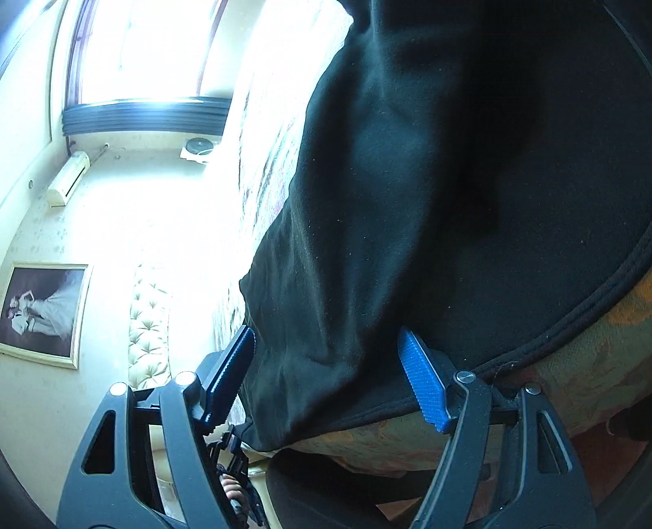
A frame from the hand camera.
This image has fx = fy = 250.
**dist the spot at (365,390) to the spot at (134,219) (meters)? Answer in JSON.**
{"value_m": 2.435}

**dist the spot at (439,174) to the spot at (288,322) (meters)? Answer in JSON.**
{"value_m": 0.211}

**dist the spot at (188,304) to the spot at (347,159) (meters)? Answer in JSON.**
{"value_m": 1.475}

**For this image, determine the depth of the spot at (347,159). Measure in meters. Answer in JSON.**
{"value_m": 0.151}

